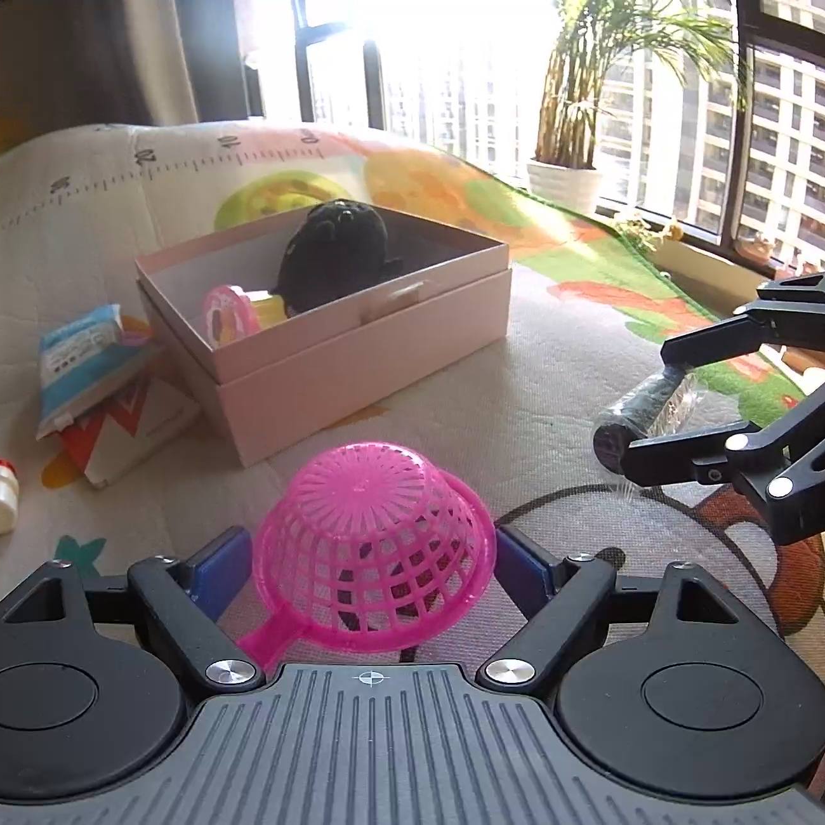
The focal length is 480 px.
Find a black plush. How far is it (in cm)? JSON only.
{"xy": [337, 253], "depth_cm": 30.2}
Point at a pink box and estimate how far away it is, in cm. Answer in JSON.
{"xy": [368, 355], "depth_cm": 24.5}
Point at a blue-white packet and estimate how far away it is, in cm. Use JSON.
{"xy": [79, 362], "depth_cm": 26.0}
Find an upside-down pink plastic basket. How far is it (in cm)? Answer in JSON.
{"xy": [374, 552], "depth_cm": 12.4}
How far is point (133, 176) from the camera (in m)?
0.401
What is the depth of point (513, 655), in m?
0.065
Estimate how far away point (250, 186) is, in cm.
44.6
